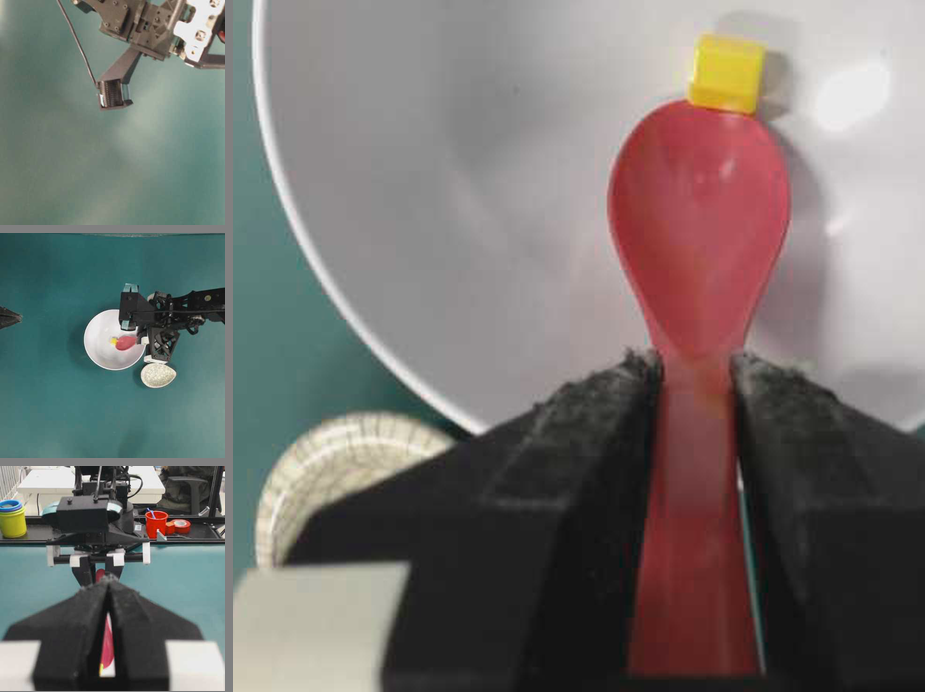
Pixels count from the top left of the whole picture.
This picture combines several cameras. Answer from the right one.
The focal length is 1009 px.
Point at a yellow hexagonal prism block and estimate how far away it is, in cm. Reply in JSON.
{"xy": [729, 75], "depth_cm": 20.9}
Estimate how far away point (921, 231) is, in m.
0.203
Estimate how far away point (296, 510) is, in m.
0.232
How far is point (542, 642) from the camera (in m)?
0.080
